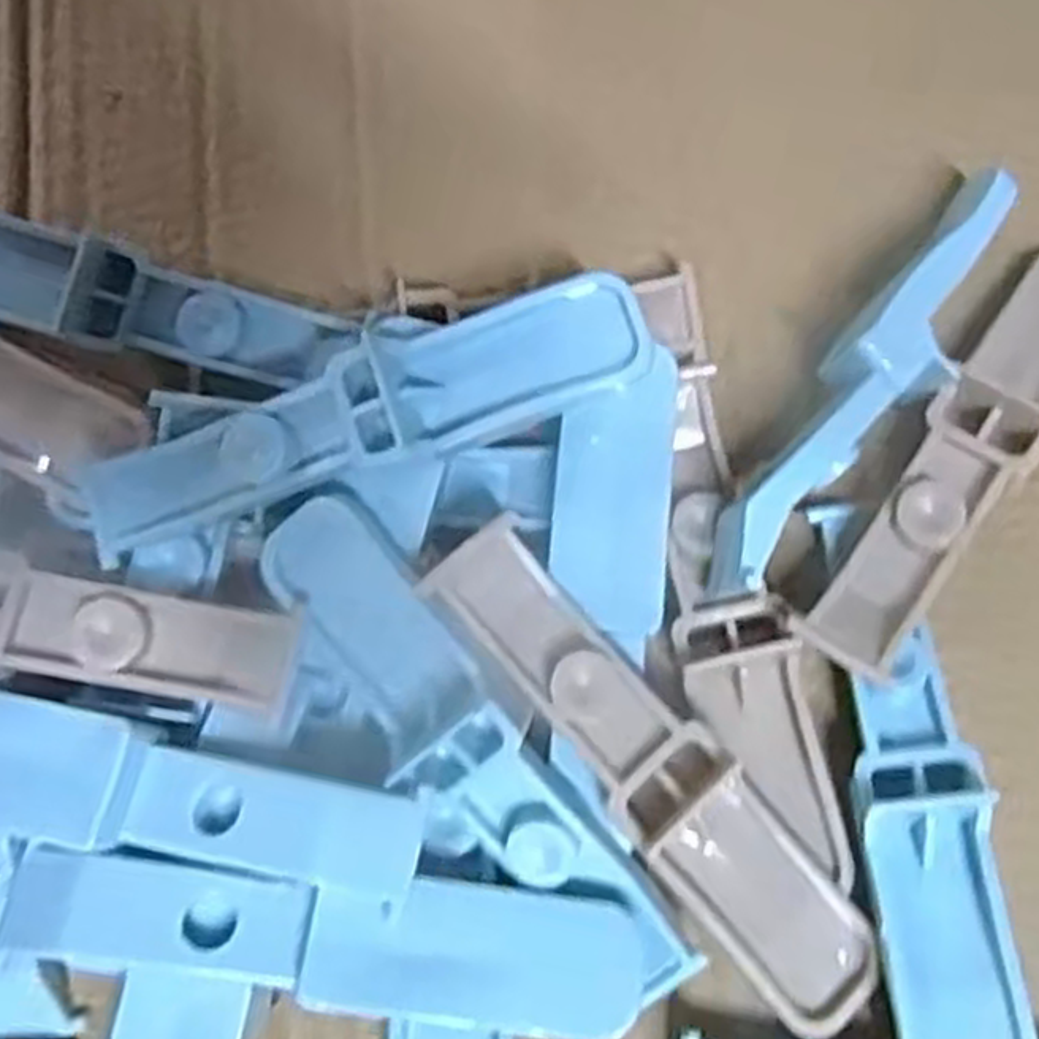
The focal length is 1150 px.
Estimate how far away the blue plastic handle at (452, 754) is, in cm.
19.2
